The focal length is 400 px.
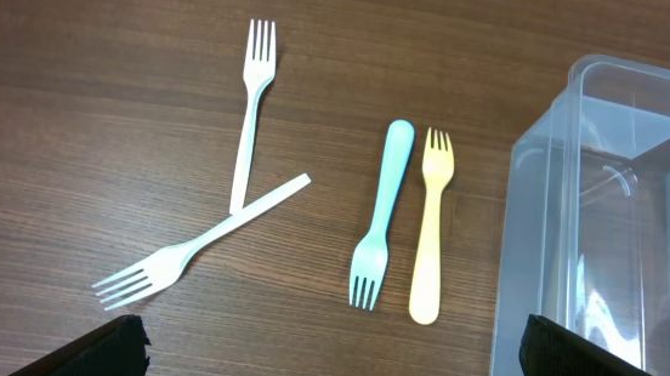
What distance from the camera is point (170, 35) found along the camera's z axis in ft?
1.159

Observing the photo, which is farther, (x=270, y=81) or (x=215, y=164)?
(x=270, y=81)

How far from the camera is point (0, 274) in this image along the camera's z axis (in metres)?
0.273

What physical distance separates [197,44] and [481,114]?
26.0 cm

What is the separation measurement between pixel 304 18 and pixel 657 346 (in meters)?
0.396

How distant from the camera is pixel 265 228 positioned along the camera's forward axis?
299 millimetres

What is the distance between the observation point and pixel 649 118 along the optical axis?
11.20 inches

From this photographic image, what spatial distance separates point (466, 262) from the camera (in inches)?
11.87

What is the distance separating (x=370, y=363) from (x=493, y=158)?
0.639 ft

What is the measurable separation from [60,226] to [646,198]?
1.544 ft

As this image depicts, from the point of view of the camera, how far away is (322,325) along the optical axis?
27.8cm

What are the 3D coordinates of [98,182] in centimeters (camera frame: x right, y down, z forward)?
(-18.2, -0.4, 30.1)

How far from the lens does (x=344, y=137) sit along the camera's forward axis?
33.1 cm

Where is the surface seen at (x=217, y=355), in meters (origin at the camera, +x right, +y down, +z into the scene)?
(-0.080, 0.115, 0.266)

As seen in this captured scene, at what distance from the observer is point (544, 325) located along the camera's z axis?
0.086 metres

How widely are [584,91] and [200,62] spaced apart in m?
0.302

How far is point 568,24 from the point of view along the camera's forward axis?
39.4 cm

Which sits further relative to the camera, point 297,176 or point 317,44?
point 317,44

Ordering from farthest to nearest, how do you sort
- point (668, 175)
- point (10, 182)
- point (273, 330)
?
point (668, 175) > point (10, 182) > point (273, 330)

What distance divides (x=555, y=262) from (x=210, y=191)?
0.240m

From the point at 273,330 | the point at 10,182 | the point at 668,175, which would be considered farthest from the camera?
the point at 668,175

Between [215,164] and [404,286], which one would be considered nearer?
[404,286]

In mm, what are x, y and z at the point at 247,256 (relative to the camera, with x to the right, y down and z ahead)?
(-65, 51, 291)
